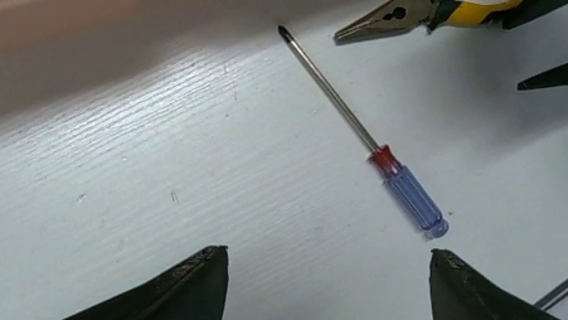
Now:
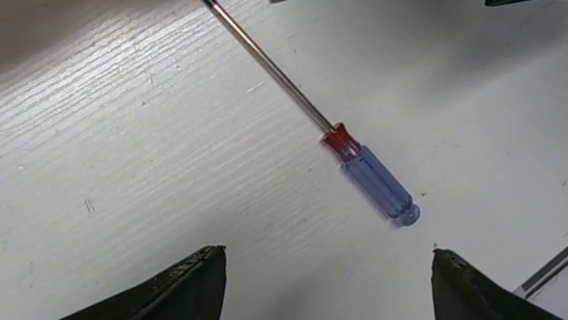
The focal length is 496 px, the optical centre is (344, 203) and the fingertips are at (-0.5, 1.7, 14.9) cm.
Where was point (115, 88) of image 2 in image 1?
[205, 101]
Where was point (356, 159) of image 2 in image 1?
[397, 176]
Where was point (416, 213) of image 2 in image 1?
[445, 227]
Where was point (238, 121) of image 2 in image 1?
[301, 136]
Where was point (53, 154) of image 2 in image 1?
[151, 150]
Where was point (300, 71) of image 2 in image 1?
[355, 99]
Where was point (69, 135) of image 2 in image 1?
[166, 136]
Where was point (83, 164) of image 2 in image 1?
[173, 161]
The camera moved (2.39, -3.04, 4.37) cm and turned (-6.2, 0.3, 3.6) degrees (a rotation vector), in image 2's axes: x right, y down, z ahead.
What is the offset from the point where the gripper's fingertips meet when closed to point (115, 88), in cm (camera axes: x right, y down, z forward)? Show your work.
In image 1: (205, 101)
Lens distortion: small
Corrected for the turn = (205, 101) rotated by (6.2, -0.3, -3.6) degrees = (190, 53)
Shift in x = 190 - 115 = 75 px
Pixels from centre = 190 - 344 = -154 px
Depth = (focal length * move right - pixels from centre * move ahead) / shift = (496 * 2.39 - (-154) * 4.37) / 75 = (1185.44 - (-672.98)) / 75 = 1858.42 / 75 = 24.8 cm
Right of the camera: about -11.6 cm
Down from the camera: about -5.8 cm
Offset = (right, down, depth) - fingertips = (-11.6, -5.8, 24.8) - (-0.5, 1.7, 14.9) = (-11.1, -7.5, 9.9) cm
Between the fingers? no
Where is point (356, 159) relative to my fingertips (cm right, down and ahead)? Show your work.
In image 1: (397, 176)
Lens distortion: small
Corrected for the turn = (397, 176) rotated by (6.2, -0.3, -3.6) degrees = (391, 118)
Shift in y = 118 - 159 = -41 px
Pixels from centre = 118 - 203 = -85 px
Depth = (focal length * move down - pixels from centre * move ahead) / shift = (496 * (-3.04) - (-85) * 4.37) / (-41) = (-1507.84 - (-371.45)) / (-41) = -1136.39 / (-41) = 27.7 cm
Right of the camera = (x - centre x) * depth / focal length = (356 - 344) * 27.7 / 496 = 0.7 cm
Down from the camera = (y - centre y) * depth / focal length = (159 - 203) * 27.7 / 496 = -2.5 cm
Offset = (right, down, depth) - fingertips = (0.7, -2.5, 27.7) - (-0.5, 1.7, 14.9) = (1.2, -4.2, 12.8) cm
Between the fingers? no
